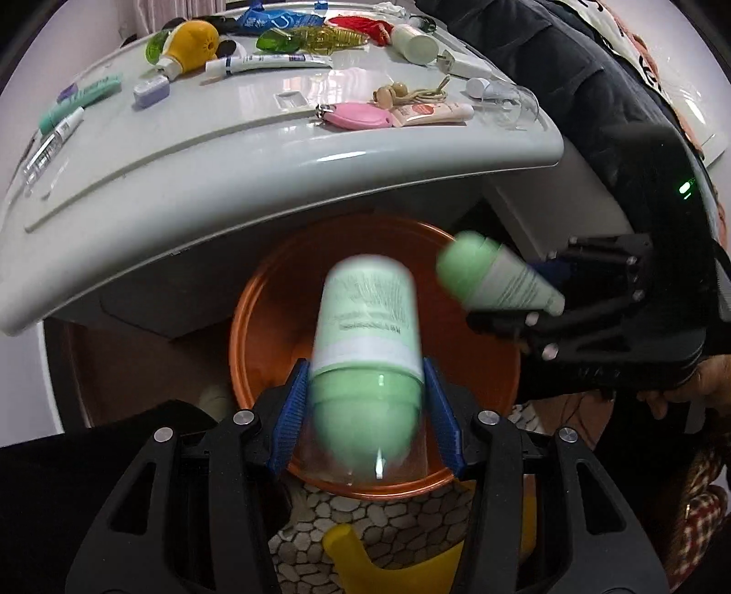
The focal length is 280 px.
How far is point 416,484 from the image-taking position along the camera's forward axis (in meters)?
0.182

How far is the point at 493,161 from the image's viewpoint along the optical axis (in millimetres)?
197

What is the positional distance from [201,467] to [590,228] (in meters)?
0.528

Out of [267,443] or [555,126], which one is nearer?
[267,443]

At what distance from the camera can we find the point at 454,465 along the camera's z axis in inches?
2.57

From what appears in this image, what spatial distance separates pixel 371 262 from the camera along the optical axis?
0.123 metres

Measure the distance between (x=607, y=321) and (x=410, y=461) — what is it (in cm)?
10.2

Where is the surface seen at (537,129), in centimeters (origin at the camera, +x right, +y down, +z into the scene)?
(19.3, -19.1, 23.5)

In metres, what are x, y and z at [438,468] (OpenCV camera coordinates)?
(0.058, 0.140, 0.195)

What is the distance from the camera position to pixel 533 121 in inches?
9.66

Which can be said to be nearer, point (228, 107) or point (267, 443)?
point (267, 443)

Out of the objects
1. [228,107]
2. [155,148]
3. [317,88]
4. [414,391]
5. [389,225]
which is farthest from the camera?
[389,225]

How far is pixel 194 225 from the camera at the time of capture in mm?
125

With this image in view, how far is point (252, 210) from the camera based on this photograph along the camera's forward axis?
138mm

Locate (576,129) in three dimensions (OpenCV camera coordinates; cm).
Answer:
(31.1, -24.9, 27.4)

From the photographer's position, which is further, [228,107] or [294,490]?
[294,490]

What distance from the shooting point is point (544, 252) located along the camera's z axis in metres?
0.456

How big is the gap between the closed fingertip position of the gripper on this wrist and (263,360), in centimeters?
13.1

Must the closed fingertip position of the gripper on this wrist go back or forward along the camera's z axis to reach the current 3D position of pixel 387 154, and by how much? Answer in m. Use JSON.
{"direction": "forward", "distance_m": 0.030}

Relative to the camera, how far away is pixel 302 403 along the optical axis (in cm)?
10.1

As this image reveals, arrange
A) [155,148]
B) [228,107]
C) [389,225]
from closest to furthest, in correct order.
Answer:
[155,148]
[228,107]
[389,225]

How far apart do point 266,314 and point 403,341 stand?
0.497 ft

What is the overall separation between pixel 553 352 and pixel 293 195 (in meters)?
0.151

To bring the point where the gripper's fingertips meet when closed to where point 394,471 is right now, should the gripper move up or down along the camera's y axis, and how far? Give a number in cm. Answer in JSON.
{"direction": "down", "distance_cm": 2.7}

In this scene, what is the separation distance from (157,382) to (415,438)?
1.704 ft

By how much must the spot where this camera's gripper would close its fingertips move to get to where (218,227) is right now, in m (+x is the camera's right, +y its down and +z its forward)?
(-0.081, -0.073, 0.003)

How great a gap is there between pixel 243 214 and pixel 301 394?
9.8cm
